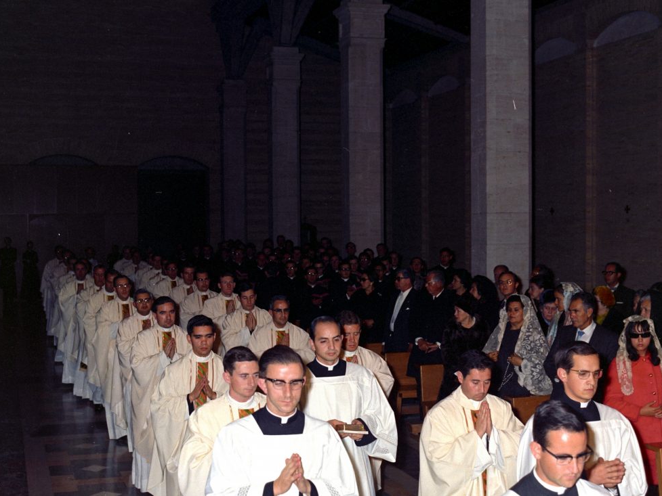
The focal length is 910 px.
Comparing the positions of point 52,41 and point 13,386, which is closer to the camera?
point 13,386

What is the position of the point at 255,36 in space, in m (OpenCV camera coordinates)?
(-2.15, -6.00, 25.74)

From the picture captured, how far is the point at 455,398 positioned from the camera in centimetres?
543

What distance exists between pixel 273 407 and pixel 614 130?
45.3 feet

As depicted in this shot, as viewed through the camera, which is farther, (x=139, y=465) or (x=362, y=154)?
(x=362, y=154)

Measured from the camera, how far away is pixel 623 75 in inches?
641

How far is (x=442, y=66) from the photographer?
23461 mm

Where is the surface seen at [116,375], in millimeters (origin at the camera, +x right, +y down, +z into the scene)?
(-2253, 1343, 9522)

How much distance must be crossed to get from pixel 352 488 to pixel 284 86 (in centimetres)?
1722

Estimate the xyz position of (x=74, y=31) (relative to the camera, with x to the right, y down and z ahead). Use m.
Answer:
(-7.33, -6.21, 25.99)

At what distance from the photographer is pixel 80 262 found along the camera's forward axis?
14174 millimetres

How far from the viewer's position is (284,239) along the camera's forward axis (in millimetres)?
20706

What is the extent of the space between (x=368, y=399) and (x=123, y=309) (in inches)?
223

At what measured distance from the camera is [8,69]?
83.7 feet

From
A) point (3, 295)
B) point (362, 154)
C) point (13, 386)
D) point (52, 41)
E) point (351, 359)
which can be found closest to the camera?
point (351, 359)

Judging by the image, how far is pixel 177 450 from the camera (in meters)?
6.31

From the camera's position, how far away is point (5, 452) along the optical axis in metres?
9.31

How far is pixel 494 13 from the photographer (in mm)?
10792

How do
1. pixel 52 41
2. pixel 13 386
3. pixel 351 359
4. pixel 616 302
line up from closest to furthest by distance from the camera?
pixel 351 359 < pixel 616 302 < pixel 13 386 < pixel 52 41

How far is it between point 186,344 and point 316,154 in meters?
20.5

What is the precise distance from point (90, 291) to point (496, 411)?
8.55m

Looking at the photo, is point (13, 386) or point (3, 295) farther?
point (3, 295)

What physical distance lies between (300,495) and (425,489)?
146cm
